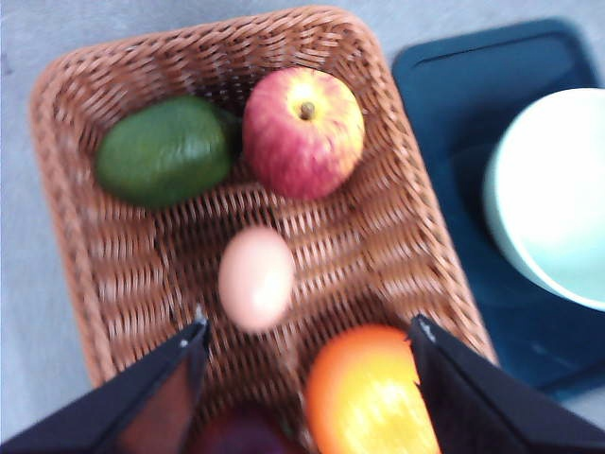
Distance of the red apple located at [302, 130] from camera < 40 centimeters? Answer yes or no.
Yes
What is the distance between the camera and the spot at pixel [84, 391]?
26.5 centimeters
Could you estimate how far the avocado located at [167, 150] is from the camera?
22.9 centimeters
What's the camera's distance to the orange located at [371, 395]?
21.7 centimeters
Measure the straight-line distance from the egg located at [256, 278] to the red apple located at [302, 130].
8.5 centimeters
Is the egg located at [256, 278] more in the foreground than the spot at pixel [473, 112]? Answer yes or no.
Yes
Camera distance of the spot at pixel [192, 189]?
24.9 centimeters
